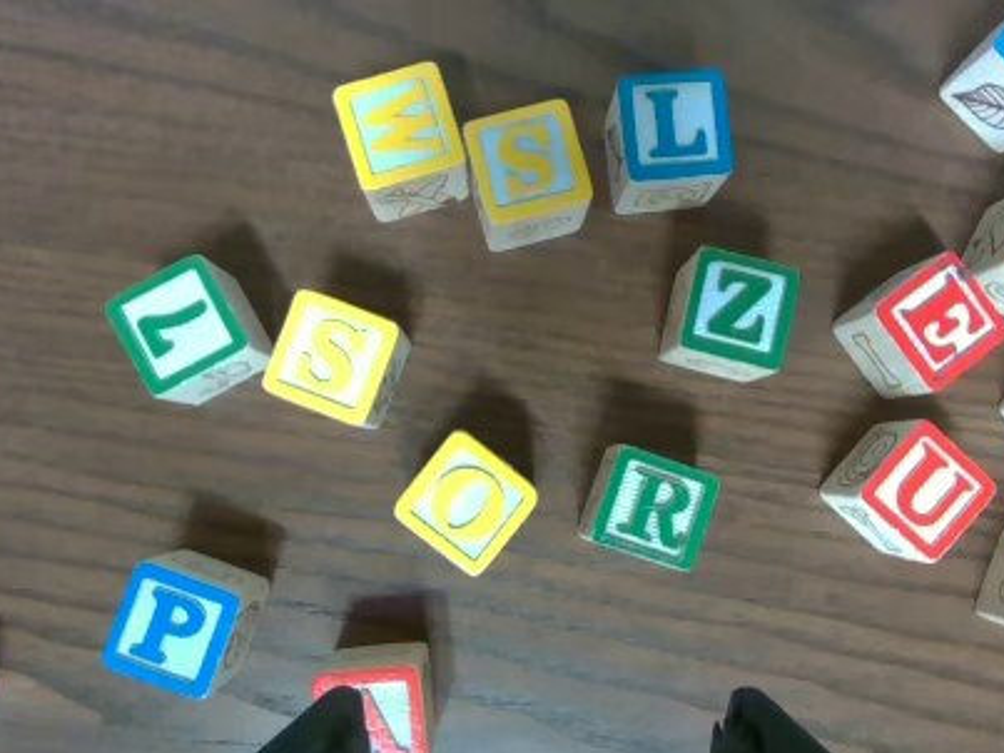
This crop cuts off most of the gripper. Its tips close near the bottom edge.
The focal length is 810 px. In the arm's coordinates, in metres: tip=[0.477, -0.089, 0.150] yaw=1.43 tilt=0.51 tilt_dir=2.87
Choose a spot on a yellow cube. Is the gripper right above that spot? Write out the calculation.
Yellow cube: at (467, 502)
Going straight down, the gripper lands at: (497, 584)
Offset right in the image ~ -0.009 m
Offset up in the image ~ 0.026 m
Image right, in the arm's axes = (cos(yaw), sin(yaw)) = (cos(1.43), sin(1.43)) = (0.140, 0.990)
Image up, in the arm's axes = (-sin(yaw), cos(yaw)) = (-0.990, 0.140)
Move = offset right * image right + offset up * image up = -0.009 * (0.140, 0.990) + 0.026 * (-0.990, 0.140) = (-0.027, -0.005) m
Target = tip + move = (0.477, -0.089) + (-0.027, -0.005) = (0.450, -0.094) m
Distance to move = sqrt((-0.027)**2 + (-0.005)**2) = 0.027 m
Lined up (within 0.02 m)? 0.027 >= 0.02, so no
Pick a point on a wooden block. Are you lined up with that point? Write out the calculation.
Wooden block: at (185, 320)
Going straight down, the gripper lands at: (497, 584)
Offset right in the image ~ -0.084 m
Offset up in the image ~ 0.074 m
Image right, in the arm's axes = (cos(yaw), sin(yaw)) = (cos(1.43), sin(1.43)) = (0.140, 0.990)
Image up, in the arm's axes = (-sin(yaw), cos(yaw)) = (-0.990, 0.140)
Move = offset right * image right + offset up * image up = -0.084 * (0.140, 0.990) + 0.074 * (-0.990, 0.140) = (-0.085, -0.073) m
Target = tip + move = (0.477, -0.089) + (-0.085, -0.073) = (0.392, -0.162) m
Distance to move = sqrt((-0.085)**2 + (-0.073)**2) = 0.112 m
Lined up (within 0.02 m)? 0.112 >= 0.02, so no
